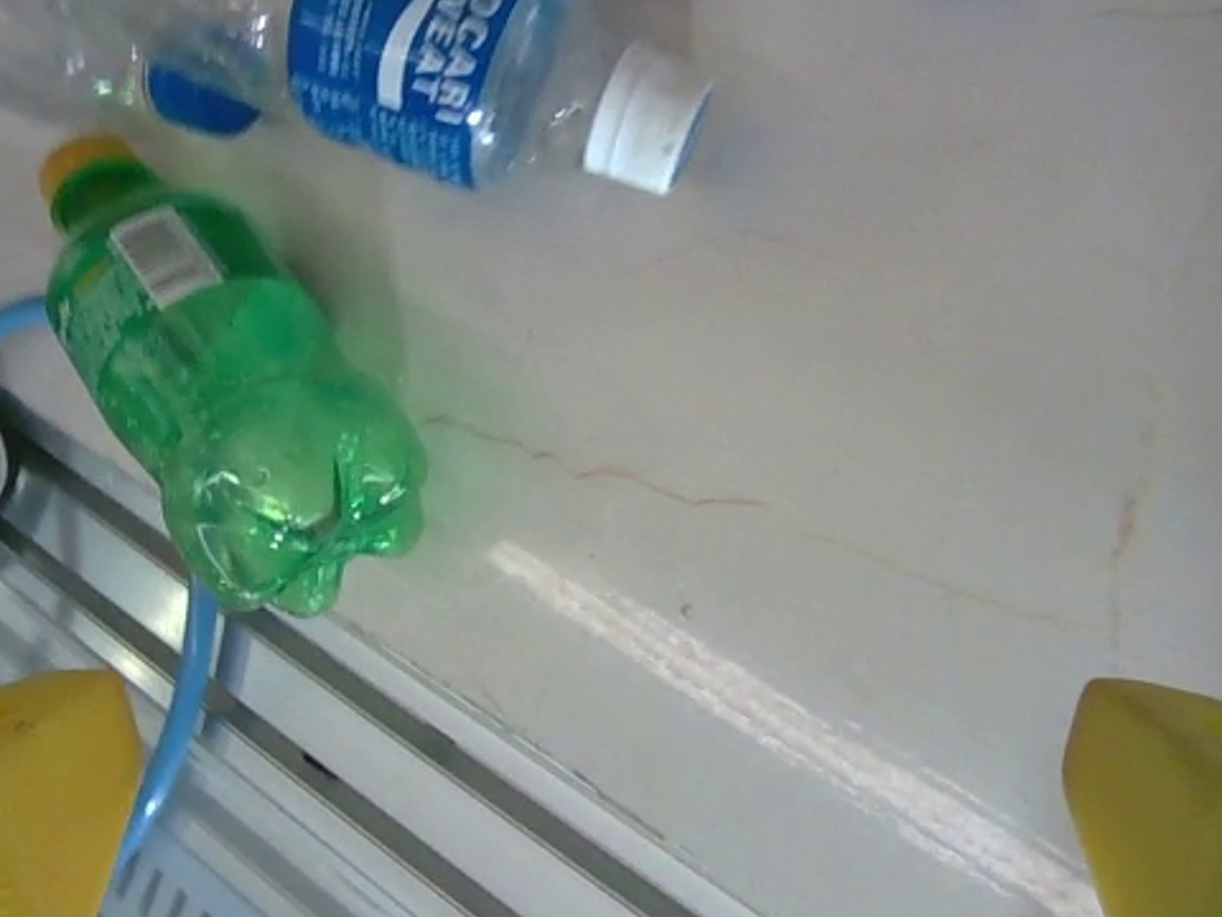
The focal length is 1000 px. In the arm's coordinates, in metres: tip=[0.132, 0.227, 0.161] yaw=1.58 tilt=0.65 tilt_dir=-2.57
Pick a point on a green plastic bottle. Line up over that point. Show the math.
Green plastic bottle: at (283, 462)
Going straight down, the gripper lands at: (843, 558)
Gap right in the image: about -0.113 m
Gap up in the image: about 0.021 m
Image right, in the arm's axes = (cos(yaw), sin(yaw)) = (cos(1.58), sin(1.58)) = (-0.009, 1.000)
Image up, in the arm's axes = (-sin(yaw), cos(yaw)) = (-1.000, -0.009)
Move = gap right * image right + gap up * image up = -0.113 * (-0.009, 1.000) + 0.021 * (-1.000, -0.009) = (-0.020, -0.113) m
New position = tip + move = (0.132, 0.227) + (-0.020, -0.113) = (0.112, 0.114) m
Distance to move = sqrt((-0.020)^2 + (-0.113)^2) = 0.115 m
Already lined up (within 0.02 m)? 0.115 >= 0.02, so no
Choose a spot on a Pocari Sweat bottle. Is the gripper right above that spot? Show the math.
Pocari Sweat bottle: at (421, 16)
Going straight down, the gripper lands at: (843, 558)
Gap right in the image: about -0.074 m
Gap up in the image: about 0.114 m
Image right, in the arm's axes = (cos(yaw), sin(yaw)) = (cos(1.58), sin(1.58)) = (-0.009, 1.000)
Image up, in the arm's axes = (-sin(yaw), cos(yaw)) = (-1.000, -0.009)
Move = gap right * image right + gap up * image up = -0.074 * (-0.009, 1.000) + 0.114 * (-1.000, -0.009) = (-0.113, -0.075) m
New position = tip + move = (0.132, 0.227) + (-0.113, -0.075) = (0.019, 0.152) m
Distance to move = sqrt((-0.113)^2 + (-0.075)^2) = 0.136 m
Lined up (within 0.02 m)? 0.136 >= 0.02, so no
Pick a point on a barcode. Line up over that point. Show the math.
Barcode: at (161, 250)
Going straight down, the gripper lands at: (843, 558)
Gap right in the image: about -0.160 m
Gap up in the image: about 0.073 m
Image right, in the arm's axes = (cos(yaw), sin(yaw)) = (cos(1.58), sin(1.58)) = (-0.009, 1.000)
Image up, in the arm's axes = (-sin(yaw), cos(yaw)) = (-1.000, -0.009)
Move = gap right * image right + gap up * image up = -0.160 * (-0.009, 1.000) + 0.073 * (-1.000, -0.009) = (-0.072, -0.161) m
New position = tip + move = (0.132, 0.227) + (-0.072, -0.161) = (0.060, 0.066) m
Distance to move = sqrt((-0.072)^2 + (-0.161)^2) = 0.176 m
Already lined up (within 0.02 m)? 0.176 >= 0.02, so no
